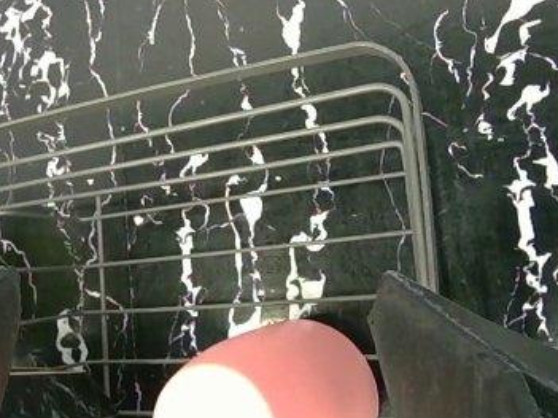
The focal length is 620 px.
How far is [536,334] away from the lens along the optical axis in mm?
317

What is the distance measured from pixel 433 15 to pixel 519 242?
12.9cm

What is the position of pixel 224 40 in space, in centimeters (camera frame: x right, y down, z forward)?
(-3.5, -10.7, 39.2)

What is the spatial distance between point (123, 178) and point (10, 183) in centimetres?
10.1

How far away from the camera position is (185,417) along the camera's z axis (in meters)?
0.232

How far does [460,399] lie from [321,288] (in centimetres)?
25.3

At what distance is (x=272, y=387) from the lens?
0.763 feet

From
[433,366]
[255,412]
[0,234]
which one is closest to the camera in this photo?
[433,366]

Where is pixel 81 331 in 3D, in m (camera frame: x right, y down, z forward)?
(-0.133, 0.083, 0.407)

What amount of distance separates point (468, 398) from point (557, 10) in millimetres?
285

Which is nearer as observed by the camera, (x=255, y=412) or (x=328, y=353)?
(x=255, y=412)

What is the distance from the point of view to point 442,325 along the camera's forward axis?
0.360ft

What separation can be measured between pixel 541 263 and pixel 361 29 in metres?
0.157

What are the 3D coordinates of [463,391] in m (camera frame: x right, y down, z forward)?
(0.028, 0.028, 0.100)

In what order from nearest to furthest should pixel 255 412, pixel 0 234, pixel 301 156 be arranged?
pixel 255 412 < pixel 301 156 < pixel 0 234

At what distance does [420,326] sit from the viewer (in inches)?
4.71

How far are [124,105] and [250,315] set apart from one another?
166mm

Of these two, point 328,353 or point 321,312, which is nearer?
point 328,353

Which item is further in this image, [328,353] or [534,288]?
[534,288]

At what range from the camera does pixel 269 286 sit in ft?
1.199

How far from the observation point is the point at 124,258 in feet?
1.315

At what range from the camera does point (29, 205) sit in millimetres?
434

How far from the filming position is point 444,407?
0.109 metres
